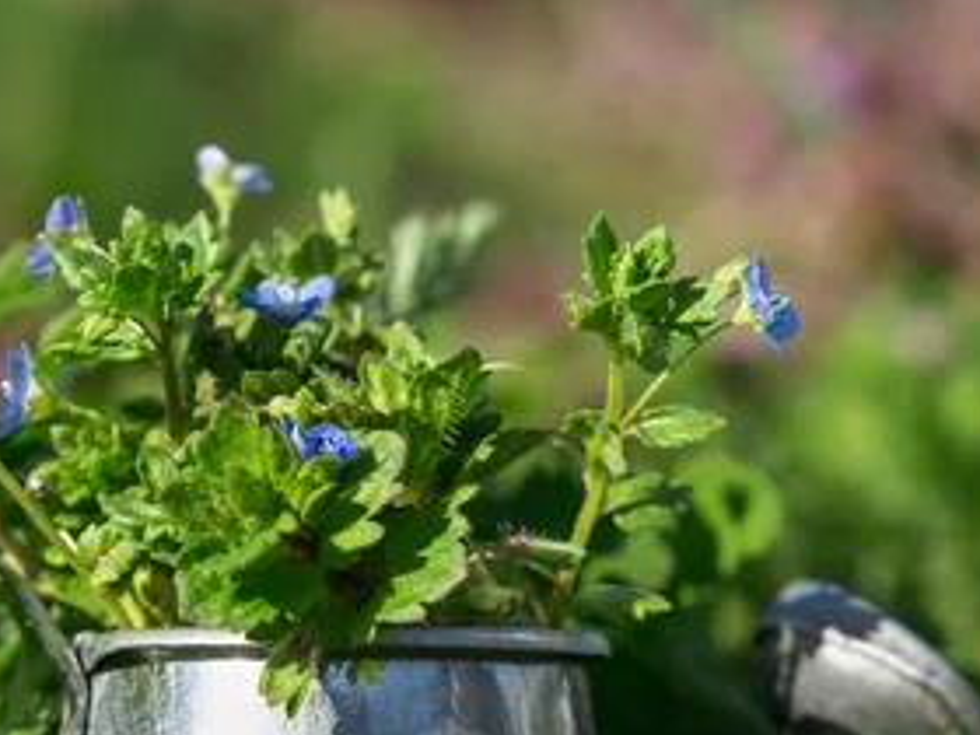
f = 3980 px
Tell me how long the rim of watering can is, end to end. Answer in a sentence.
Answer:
I'd say 5.4 centimeters.
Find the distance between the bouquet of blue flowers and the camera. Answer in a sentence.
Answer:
I'd estimate 40.6 centimeters.
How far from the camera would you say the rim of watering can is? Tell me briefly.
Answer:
40.0 centimeters from the camera.
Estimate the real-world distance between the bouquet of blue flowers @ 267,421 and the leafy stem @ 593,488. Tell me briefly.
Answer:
Straight line: 3.5 centimeters.
